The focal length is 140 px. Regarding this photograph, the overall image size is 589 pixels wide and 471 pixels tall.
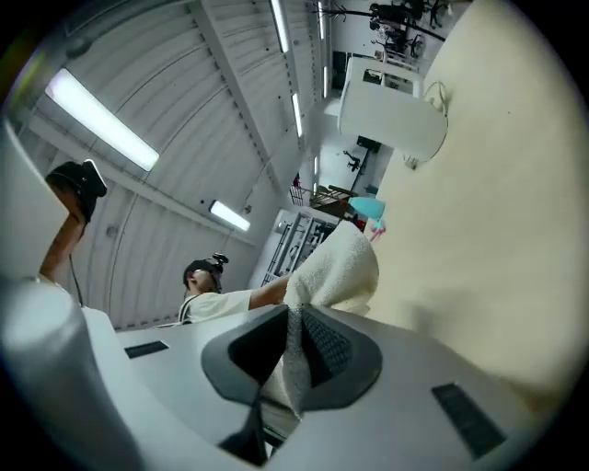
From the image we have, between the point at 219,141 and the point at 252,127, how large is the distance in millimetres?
715

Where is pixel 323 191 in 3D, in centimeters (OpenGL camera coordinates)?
(49.4, 77.4, -233.0)

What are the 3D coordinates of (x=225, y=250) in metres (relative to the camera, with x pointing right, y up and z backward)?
(-1.527, -0.314, -2.846)

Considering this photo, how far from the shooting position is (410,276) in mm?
214

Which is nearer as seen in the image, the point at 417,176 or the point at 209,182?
the point at 417,176

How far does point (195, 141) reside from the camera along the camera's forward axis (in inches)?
57.11

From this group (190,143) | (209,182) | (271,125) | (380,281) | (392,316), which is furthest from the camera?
(271,125)

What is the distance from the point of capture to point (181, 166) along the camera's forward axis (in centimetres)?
143.8

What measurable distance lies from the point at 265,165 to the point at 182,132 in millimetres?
1932

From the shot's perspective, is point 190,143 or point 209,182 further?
point 209,182

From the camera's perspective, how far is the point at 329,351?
0.07m

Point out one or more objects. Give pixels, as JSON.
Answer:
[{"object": "terry fabric", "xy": [336, 268]}]

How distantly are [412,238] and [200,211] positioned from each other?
99.26 inches

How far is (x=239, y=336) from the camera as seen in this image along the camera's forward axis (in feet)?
0.20

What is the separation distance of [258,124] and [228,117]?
23.62 inches

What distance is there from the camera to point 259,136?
2.31 metres

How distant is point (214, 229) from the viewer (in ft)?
7.88

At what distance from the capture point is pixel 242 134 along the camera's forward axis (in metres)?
2.14
